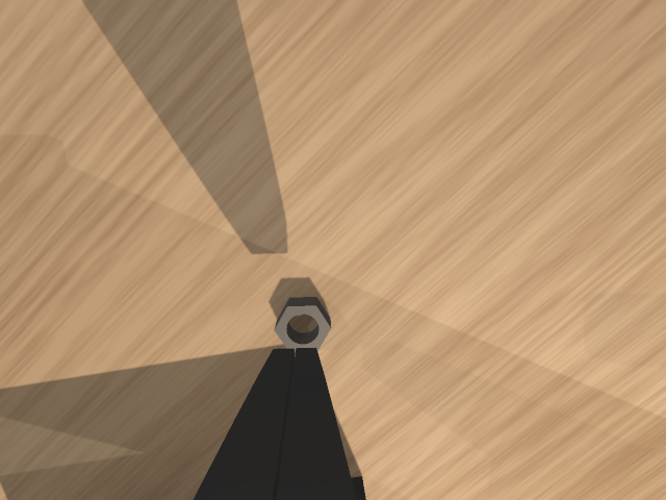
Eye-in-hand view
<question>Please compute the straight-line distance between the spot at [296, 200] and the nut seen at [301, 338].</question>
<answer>0.055 metres</answer>
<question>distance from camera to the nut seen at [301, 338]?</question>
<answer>0.155 metres</answer>
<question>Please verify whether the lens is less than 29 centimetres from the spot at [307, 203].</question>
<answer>Yes</answer>
